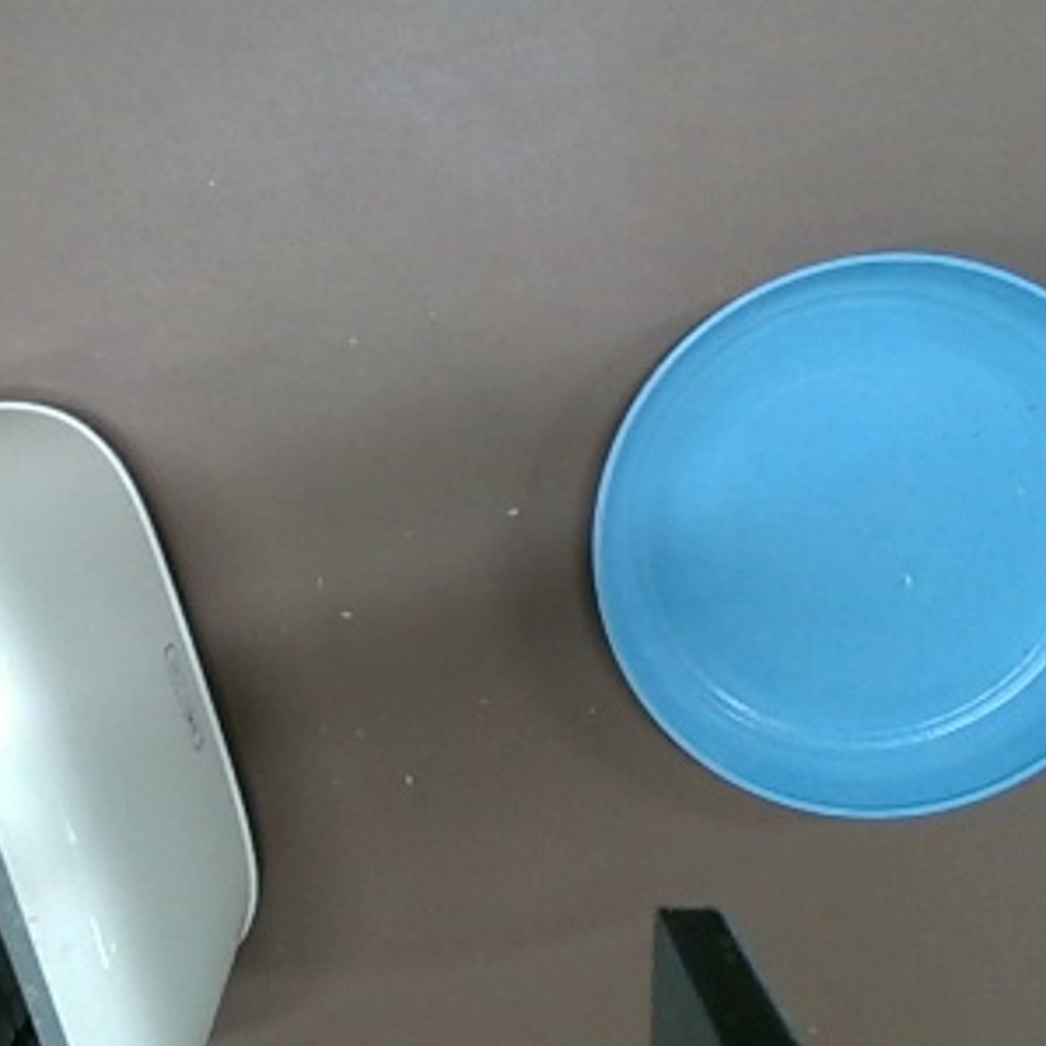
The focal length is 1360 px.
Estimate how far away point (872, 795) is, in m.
0.48
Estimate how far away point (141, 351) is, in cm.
49.7
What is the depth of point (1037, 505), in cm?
47.5
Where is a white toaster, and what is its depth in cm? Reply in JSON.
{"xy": [1, 659], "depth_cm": 35.1}
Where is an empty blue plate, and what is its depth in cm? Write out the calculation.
Position in the image: (890, 533)
Edge pixels: (888, 257), (888, 816)
Span in the image = 816 - 257 = 559 px
Physical span ≈ 19.8 cm
Depth = focal length × physical span / span in the image = 1360 × 19.8 / 559 = 48.2 cm
